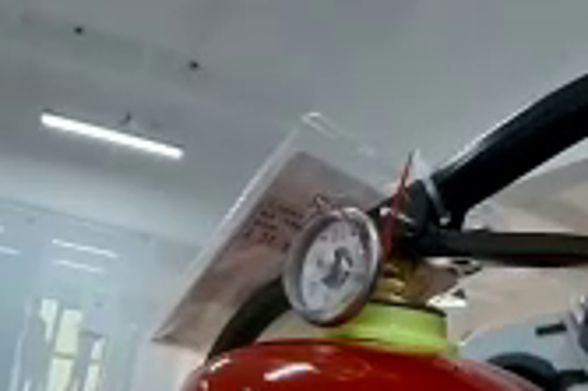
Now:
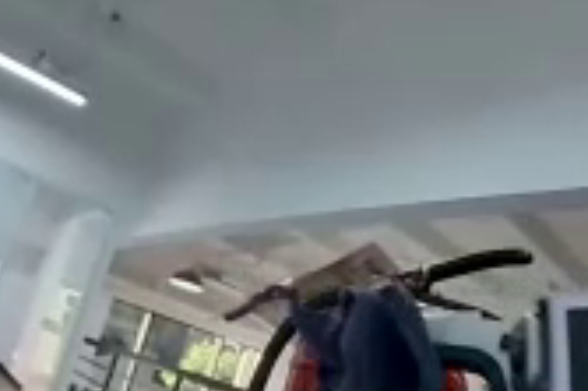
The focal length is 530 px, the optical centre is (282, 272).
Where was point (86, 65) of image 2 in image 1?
[176, 117]
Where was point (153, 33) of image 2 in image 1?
[232, 69]
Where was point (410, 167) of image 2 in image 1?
hidden
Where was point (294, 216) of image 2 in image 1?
hidden
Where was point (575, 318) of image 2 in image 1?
moved
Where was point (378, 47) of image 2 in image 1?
[458, 18]
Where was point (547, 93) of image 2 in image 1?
out of view
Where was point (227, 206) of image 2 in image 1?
hidden
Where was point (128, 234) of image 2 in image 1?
hidden
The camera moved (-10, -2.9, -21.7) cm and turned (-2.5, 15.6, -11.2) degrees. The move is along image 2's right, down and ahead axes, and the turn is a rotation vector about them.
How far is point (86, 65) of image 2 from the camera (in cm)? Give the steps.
Match in image 1: (176, 117)
Lens distortion: too large to triangulate
Depth by eye ≈ 477.5 cm
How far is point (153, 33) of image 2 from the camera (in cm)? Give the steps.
Match in image 1: (232, 69)
Lens distortion: too large to triangulate
Depth by eye ≈ 435.2 cm
